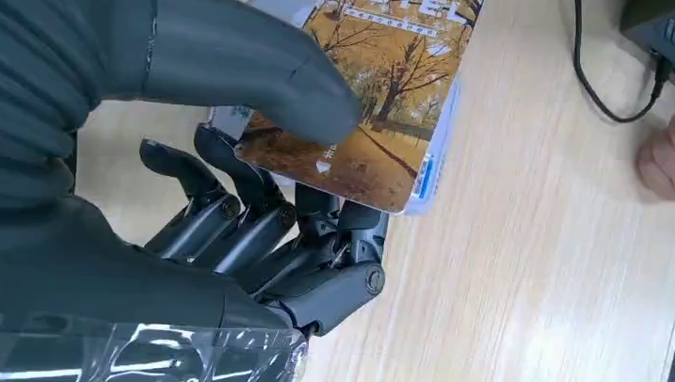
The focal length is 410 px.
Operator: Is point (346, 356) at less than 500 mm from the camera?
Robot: Yep.
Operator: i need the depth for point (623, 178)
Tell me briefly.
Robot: Close to 365 mm.
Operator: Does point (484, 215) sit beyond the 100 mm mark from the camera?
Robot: Yep.
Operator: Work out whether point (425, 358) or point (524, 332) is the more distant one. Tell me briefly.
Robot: Point (524, 332) is more distant.
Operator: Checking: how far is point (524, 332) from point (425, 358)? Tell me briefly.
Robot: I get 103 mm.
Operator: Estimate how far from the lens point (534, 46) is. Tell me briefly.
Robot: 284 mm.
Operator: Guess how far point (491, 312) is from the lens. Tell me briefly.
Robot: Close to 299 mm.
